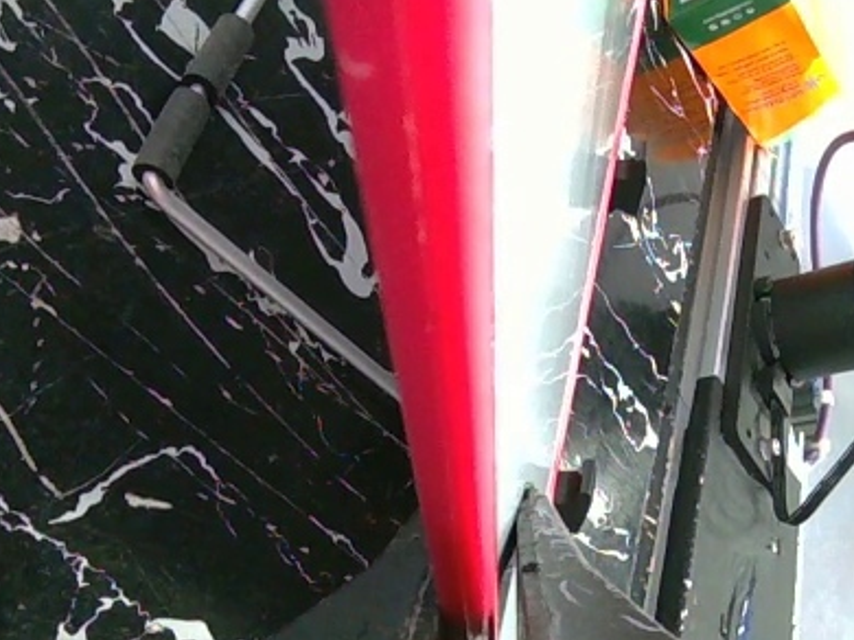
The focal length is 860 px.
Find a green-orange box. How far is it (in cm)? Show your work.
Position in the image: (743, 3)
Edges: (685, 37), (793, 3)
Span in pixels = √((793 − 685)² + (37 − 3)²) = 113 px
Real span ≈ 6.2 cm
Distance from the camera = focal length × real span / span in pixels = 860 × 6.2 / 113 = 47.2 cm
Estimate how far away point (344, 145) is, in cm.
26.3
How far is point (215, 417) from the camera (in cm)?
20.9
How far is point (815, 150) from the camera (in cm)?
72.4
